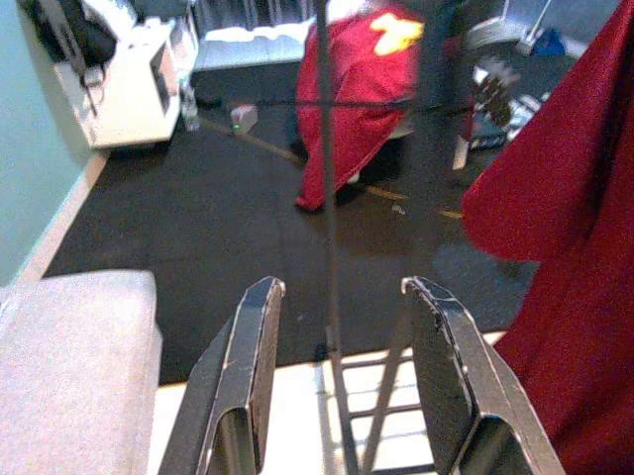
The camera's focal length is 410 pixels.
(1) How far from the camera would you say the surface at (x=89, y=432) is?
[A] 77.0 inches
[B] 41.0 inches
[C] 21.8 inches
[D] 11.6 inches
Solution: [C]
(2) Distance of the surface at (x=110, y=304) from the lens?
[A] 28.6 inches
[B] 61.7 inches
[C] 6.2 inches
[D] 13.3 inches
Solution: [A]
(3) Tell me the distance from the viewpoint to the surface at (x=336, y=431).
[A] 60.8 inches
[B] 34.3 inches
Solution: [B]
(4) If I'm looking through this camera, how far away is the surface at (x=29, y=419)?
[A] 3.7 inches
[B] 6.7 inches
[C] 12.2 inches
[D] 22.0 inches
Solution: [D]
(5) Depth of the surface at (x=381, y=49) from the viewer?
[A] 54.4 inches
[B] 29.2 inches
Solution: [A]
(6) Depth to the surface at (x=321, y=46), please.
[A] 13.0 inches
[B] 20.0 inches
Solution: [B]
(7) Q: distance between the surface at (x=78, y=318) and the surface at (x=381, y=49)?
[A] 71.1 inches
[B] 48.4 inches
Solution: [B]
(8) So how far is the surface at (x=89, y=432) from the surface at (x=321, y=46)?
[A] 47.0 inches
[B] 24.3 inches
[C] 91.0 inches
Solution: [B]
